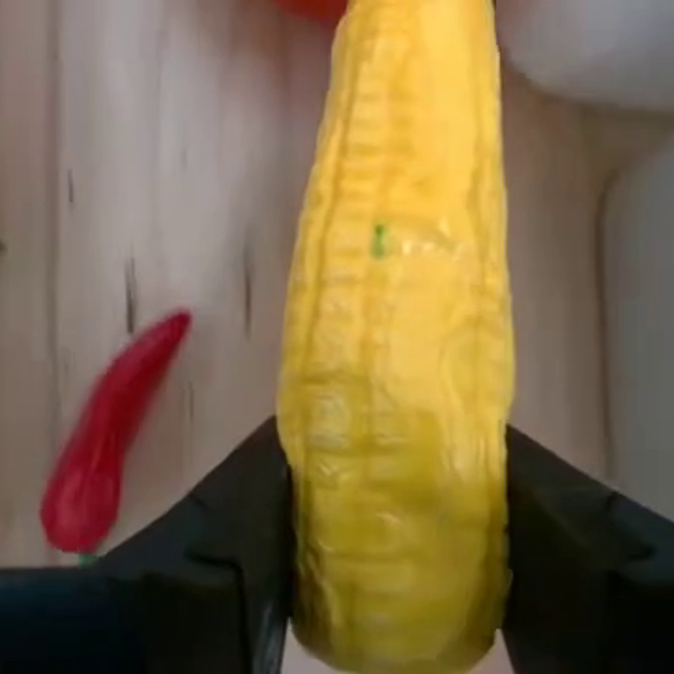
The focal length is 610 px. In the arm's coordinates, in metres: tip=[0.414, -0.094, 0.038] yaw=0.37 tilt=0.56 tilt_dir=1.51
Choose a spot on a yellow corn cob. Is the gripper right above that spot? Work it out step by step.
Yellow corn cob: pixel (395, 319)
Spot straight below the gripper: (383, 443)
Offset right in the image ≈ -0.008 m
Offset up in the image ≈ 0.017 m
Image right, in the arm's axes = (cos(yaw), sin(yaw)) = (cos(0.37), sin(0.37)) = (0.932, 0.362)
Image up, in the arm's axes = (-sin(yaw), cos(yaw)) = (-0.362, 0.932)
Move = offset right × image right + offset up × image up = -0.008 × (0.932, 0.362) + 0.017 × (-0.362, 0.932) = (-0.014, 0.013) m
New position = tip + move = (0.414, -0.094) + (-0.014, 0.013) = (0.400, -0.081) m
Distance to move = √((-0.014)² + 0.013²) = 0.019 m
Lined up (within 0.02 m)? 0.019 < 0.02, so yes
